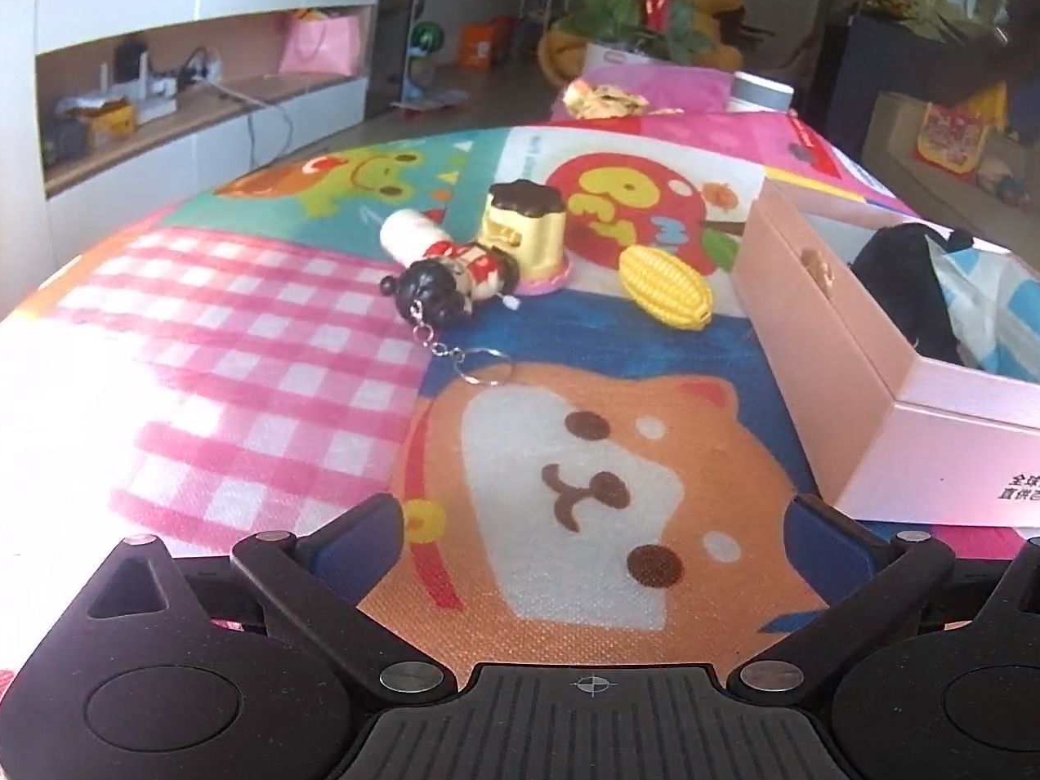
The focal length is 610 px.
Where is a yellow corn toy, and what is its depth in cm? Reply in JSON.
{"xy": [666, 288], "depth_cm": 28.2}
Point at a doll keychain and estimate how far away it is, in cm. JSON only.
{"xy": [449, 286], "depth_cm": 24.3}
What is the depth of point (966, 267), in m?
0.260
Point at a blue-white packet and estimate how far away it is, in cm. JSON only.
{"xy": [1031, 335], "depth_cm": 20.8}
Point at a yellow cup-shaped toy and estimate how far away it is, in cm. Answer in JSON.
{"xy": [524, 233], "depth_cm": 28.7}
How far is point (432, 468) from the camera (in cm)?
18.9
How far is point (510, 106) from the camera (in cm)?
308.5
